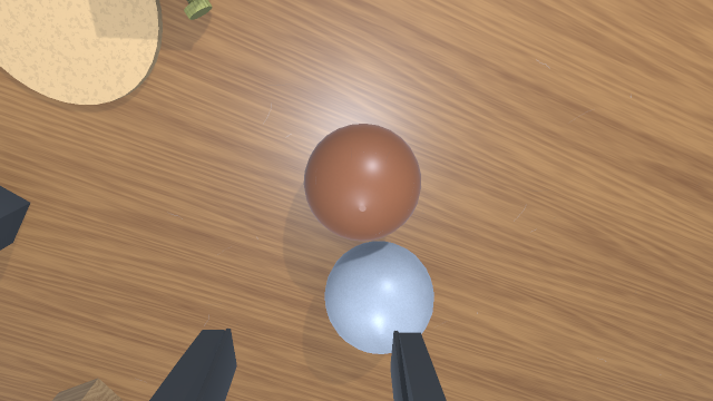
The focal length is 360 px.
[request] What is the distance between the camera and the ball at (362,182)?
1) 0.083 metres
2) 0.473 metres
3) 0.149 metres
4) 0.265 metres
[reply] 3) 0.149 metres
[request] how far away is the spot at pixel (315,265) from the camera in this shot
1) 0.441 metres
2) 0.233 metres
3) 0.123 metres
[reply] 2) 0.233 metres
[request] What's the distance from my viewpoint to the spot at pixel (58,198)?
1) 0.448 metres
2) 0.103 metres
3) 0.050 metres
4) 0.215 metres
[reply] 4) 0.215 metres
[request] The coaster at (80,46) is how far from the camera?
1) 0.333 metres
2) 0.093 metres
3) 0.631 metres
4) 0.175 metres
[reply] 4) 0.175 metres
